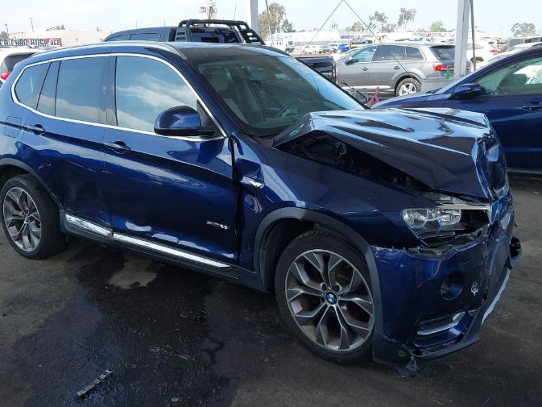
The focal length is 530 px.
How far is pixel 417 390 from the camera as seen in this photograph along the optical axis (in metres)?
2.69

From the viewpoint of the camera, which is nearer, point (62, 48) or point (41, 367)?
point (41, 367)

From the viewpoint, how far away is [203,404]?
8.72 feet

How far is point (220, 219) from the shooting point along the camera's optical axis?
3.15m

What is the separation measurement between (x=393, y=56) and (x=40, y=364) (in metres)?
12.4

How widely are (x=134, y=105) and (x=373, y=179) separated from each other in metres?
1.81

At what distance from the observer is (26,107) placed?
432 centimetres

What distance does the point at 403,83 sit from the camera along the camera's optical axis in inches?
530

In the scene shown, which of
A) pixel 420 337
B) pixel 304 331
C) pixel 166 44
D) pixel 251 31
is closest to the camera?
pixel 420 337

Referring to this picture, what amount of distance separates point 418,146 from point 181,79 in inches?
61.4

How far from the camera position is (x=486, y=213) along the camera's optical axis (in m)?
2.61

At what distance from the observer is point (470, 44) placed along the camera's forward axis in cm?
2479

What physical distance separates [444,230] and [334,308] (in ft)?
2.39

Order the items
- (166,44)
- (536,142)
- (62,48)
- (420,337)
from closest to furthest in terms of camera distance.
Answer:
1. (420,337)
2. (166,44)
3. (62,48)
4. (536,142)

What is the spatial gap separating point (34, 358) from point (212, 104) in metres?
1.80

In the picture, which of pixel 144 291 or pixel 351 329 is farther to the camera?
pixel 144 291

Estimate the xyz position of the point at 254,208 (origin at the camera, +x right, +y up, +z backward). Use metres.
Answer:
(-0.09, -0.03, -2.96)

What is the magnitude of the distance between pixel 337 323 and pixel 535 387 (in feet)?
3.39

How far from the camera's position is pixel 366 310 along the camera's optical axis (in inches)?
106

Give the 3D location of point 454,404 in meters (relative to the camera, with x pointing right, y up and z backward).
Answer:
(0.89, -0.97, -2.56)

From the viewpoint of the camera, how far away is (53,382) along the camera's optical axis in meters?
2.88

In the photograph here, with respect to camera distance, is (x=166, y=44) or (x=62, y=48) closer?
(x=166, y=44)

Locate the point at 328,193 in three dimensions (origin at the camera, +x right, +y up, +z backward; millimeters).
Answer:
(286, 49, -2632)
